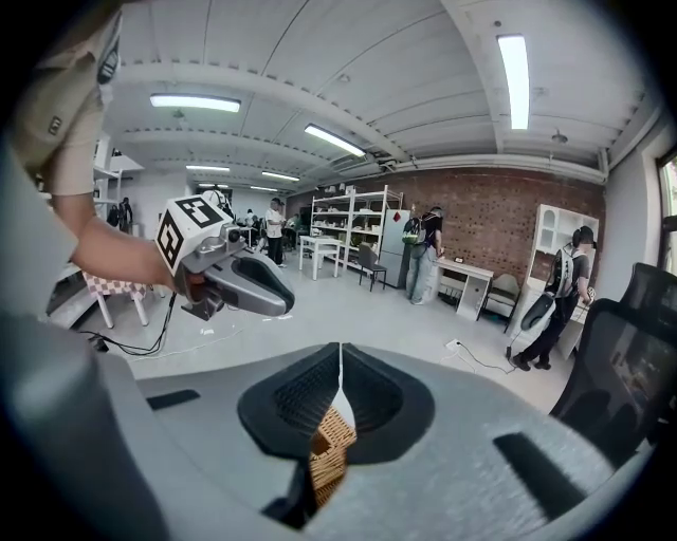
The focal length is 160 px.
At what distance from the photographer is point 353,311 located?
214.3cm

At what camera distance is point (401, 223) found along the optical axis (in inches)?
113.98

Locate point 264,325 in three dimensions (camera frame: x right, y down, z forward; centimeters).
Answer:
(-82.1, 65.8, 158.1)

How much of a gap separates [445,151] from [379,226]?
2159 mm

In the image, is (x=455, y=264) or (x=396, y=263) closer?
(x=455, y=264)

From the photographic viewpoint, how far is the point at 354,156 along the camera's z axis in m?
3.32

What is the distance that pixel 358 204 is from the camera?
170.58 inches

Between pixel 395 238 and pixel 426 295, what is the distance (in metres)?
1.24

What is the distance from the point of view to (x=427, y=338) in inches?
63.67

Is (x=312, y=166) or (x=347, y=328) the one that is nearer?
(x=347, y=328)

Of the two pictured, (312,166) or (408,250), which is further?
(312,166)

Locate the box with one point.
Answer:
[331, 451]

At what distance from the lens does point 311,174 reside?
5.04 metres

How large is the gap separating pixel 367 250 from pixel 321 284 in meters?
1.06

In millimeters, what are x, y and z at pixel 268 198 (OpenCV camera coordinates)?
(-2911, -2744, 5823)

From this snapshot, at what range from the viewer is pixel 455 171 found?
2400 millimetres

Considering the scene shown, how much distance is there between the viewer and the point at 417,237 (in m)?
2.29

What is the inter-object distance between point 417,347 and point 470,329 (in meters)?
1.04
